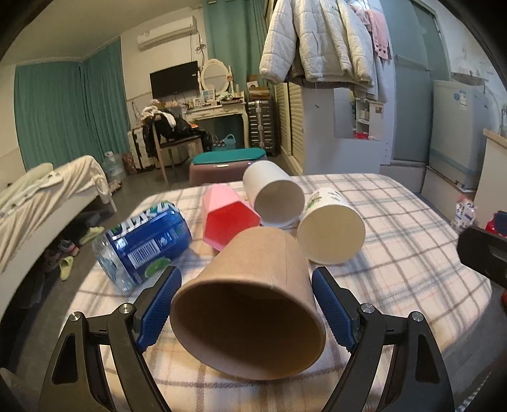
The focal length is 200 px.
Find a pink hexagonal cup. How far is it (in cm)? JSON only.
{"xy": [227, 215], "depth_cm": 21.2}
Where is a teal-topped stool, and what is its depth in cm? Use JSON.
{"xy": [226, 166], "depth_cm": 71.4}
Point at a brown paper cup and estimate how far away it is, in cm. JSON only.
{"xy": [247, 316], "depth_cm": 13.8}
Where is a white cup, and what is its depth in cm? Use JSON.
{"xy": [273, 195], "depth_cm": 24.1}
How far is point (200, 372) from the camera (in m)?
0.115
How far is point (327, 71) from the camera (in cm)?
75.3
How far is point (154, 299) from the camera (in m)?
0.077
